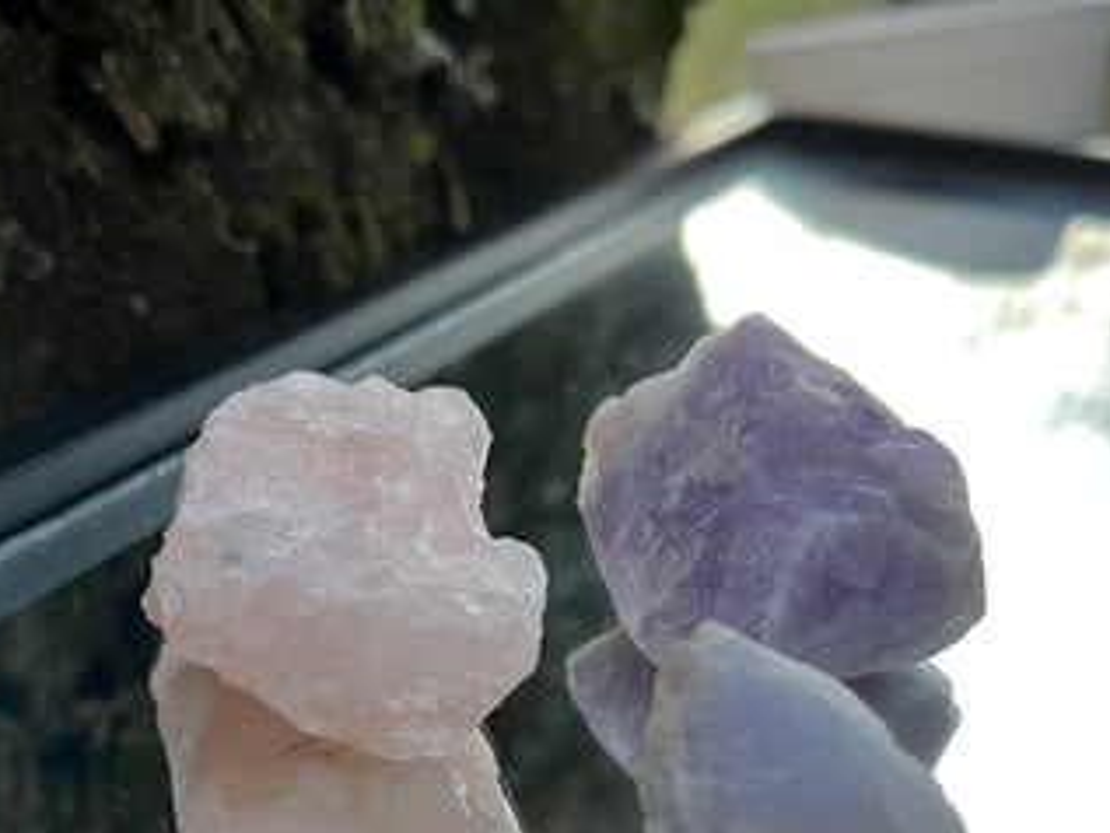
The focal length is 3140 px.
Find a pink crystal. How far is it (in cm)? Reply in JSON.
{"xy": [351, 565], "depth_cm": 27.2}
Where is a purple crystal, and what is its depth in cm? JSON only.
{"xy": [779, 509], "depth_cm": 28.0}
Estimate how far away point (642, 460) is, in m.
0.290
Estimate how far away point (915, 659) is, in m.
0.290
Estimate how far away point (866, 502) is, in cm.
27.9
